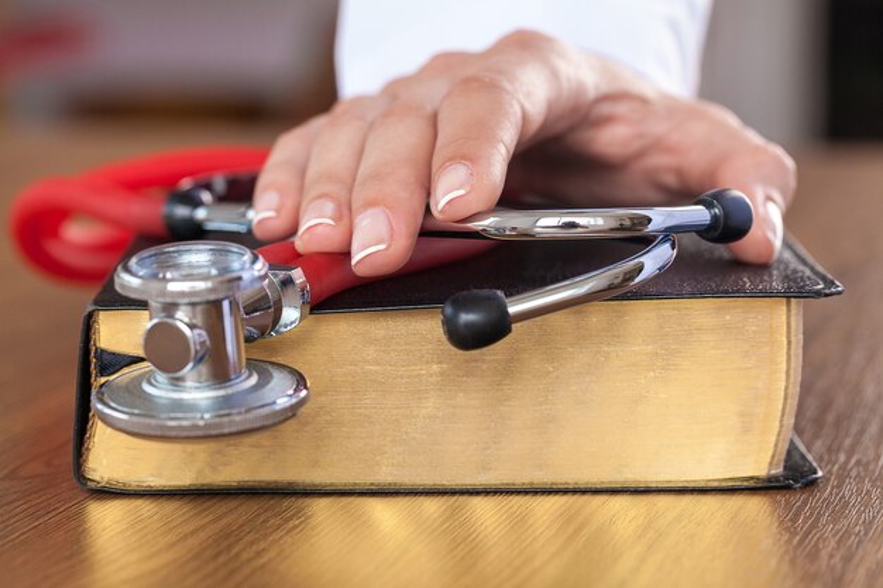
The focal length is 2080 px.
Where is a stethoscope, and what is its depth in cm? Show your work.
Location: (282, 301)
Opposite edges: (40, 267), (745, 233)
Span in pixels = √((745 − 40)² + (267 − 233)²) = 706 px
Physical span ≈ 14.8 cm
Distance from the camera = focal length × physical span ÷ span in pixels = 2080 × 14.8 ÷ 706 = 43.6 cm
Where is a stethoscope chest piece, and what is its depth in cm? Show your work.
Location: (196, 348)
Opposite edges: (188, 244), (202, 436)
Span in pixels = √((202 − 188)² + (436 − 244)²) = 193 px
Physical span ≈ 3.9 cm
Distance from the camera = focal length × physical span ÷ span in pixels = 2080 × 3.9 ÷ 193 = 42.0 cm
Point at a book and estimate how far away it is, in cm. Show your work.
Location: (509, 395)
Opposite edges: (75, 429), (797, 361)
Span in pixels = √((797 − 75)² + (429 − 361)²) = 725 px
Physical span ≈ 15.8 cm
Distance from the camera = focal length × physical span ÷ span in pixels = 2080 × 15.8 ÷ 725 = 45.3 cm
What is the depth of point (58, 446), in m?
0.498
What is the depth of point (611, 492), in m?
0.452
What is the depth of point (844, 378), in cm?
53.9
